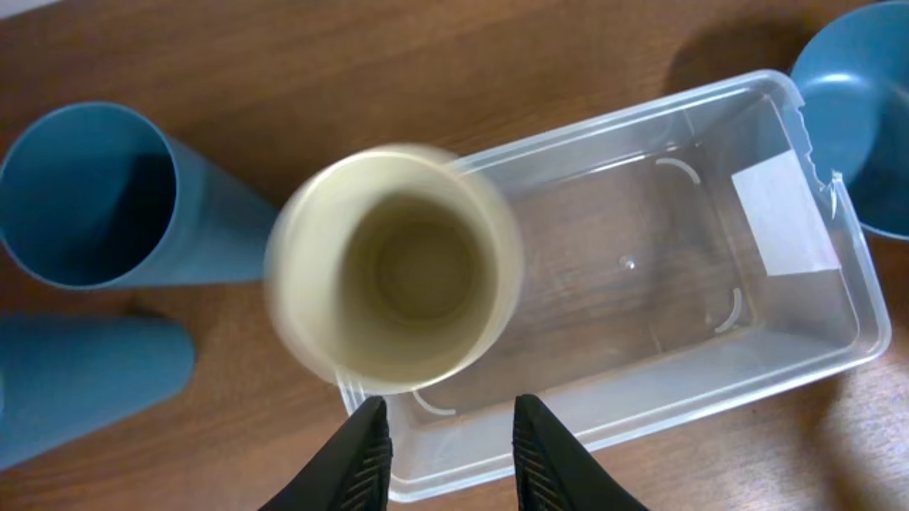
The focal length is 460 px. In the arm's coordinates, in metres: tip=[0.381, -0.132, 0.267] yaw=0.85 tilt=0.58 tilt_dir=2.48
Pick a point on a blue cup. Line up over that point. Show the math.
Blue cup: pixel (128, 215)
Spot straight below the gripper: (459, 375)
Error right in the image ≈ -0.214 m
Error up in the image ≈ 0.081 m
Image right, in the arm's axes = (cos(yaw), sin(yaw)) = (cos(0.85), sin(0.85)) = (0.660, 0.751)
Image up, in the arm's axes = (-sin(yaw), cos(yaw)) = (-0.751, 0.660)
Move = error right × image right + error up × image up = -0.214 × (0.660, 0.751) + 0.081 × (-0.751, 0.660) = (-0.202, -0.107) m
New position = tip + move = (0.381, -0.132) + (-0.202, -0.107) = (0.179, -0.239) m
Distance to move = √((-0.202)² + (-0.107)²) = 0.229 m
Already lined up (within 0.02 m)? 0.229 ≥ 0.02, so no
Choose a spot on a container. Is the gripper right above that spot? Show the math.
Container: pixel (702, 300)
Spot straight below the gripper: (459, 375)
Error right in the image ≈ 0.188 m
Error up in the image ≈ 0.032 m
Image right, in the arm's axes = (cos(yaw), sin(yaw)) = (cos(0.85), sin(0.85)) = (0.660, 0.751)
Image up, in the arm's axes = (-sin(yaw), cos(yaw)) = (-0.751, 0.660)
Move = error right × image right + error up × image up = 0.188 × (0.660, 0.751) + 0.032 × (-0.751, 0.660) = (0.100, 0.162) m
New position = tip + move = (0.381, -0.132) + (0.100, 0.162) = (0.481, 0.030) m
Distance to move = √(0.100² + 0.162²) = 0.190 m
Lined up (within 0.02 m)? 0.190 ≥ 0.02, so no
